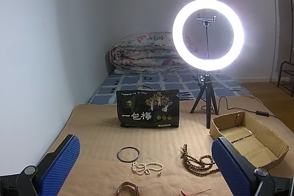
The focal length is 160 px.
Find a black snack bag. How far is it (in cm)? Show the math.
Pixel: (148, 108)
Edge pixels: (116, 109), (179, 108)
Span in pixels = √((179 − 116)² + (109 − 108)²) = 63 px
Real span ≈ 23.6 cm
Depth = focal length × real span ÷ span in pixels = 160 × 23.6 ÷ 63 = 59.9 cm
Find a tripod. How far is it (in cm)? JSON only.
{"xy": [207, 94], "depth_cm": 58.5}
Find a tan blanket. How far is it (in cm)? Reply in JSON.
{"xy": [97, 140], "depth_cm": 54.1}
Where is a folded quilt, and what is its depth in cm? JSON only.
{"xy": [144, 52], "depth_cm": 130.2}
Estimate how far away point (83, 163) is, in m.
0.43
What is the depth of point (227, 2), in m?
1.49
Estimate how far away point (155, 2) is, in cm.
152.2
